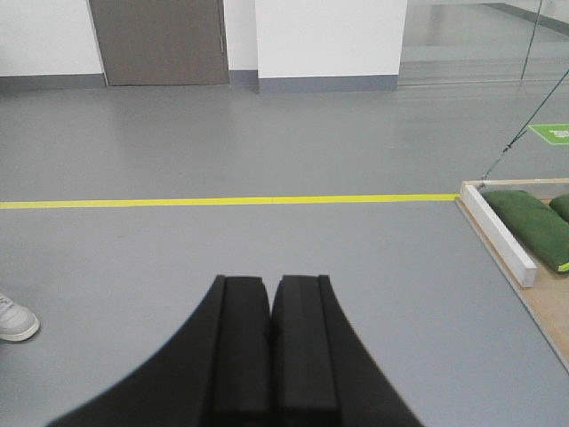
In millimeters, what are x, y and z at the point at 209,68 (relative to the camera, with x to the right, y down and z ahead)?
(-464, -907, 3214)

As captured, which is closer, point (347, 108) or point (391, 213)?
point (391, 213)

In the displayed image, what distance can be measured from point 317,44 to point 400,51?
0.54 meters

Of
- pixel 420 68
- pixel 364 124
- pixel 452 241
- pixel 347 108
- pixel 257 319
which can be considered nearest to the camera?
pixel 257 319

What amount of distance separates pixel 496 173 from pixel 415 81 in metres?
1.30

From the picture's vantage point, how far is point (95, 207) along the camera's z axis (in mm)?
1842

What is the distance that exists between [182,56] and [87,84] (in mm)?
751

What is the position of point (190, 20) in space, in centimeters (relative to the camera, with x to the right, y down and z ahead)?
(-56.8, -119.5, 305.0)

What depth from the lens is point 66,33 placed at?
3.10 m

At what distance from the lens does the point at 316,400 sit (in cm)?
8.6

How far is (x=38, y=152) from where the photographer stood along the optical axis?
2.34 m

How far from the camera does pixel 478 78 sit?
10.139 ft

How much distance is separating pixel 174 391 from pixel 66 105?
3257 millimetres

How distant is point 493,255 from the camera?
1479 millimetres

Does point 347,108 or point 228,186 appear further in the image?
point 347,108

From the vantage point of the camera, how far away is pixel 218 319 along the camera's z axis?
0.11 metres

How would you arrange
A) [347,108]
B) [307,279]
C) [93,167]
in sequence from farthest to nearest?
[347,108] > [93,167] > [307,279]

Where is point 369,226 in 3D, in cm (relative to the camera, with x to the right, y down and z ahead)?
(36.1, 12.4, 165.4)

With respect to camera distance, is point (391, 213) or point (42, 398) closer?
point (42, 398)

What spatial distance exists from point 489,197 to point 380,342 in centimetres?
80.3

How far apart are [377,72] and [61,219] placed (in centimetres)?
215.5

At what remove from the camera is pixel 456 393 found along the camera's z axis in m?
1.06

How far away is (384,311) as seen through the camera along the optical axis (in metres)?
1.29
